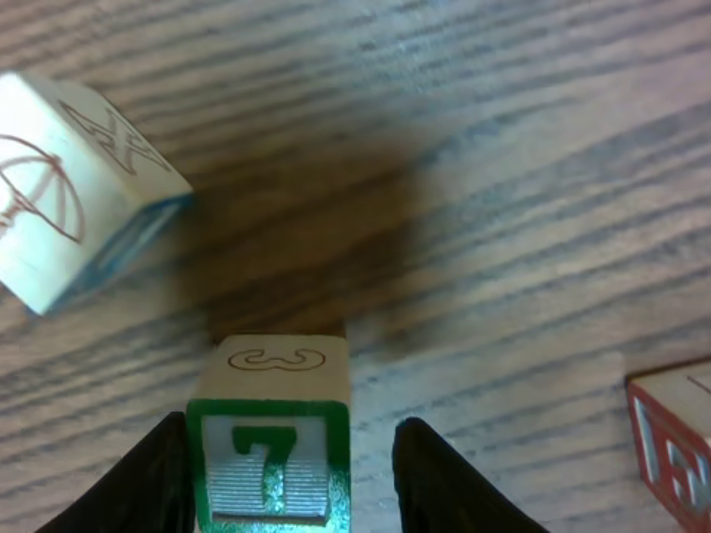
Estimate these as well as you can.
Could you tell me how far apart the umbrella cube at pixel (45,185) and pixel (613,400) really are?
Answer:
Roughly 12.7 cm
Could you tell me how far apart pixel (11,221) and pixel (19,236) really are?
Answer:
Roughly 0.3 cm
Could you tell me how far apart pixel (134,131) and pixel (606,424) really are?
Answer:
Roughly 12.7 cm
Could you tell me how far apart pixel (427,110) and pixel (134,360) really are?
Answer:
Roughly 9.0 cm
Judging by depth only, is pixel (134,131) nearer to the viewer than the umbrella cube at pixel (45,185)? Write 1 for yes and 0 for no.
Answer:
0
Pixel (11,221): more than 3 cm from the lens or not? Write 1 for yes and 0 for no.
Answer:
1
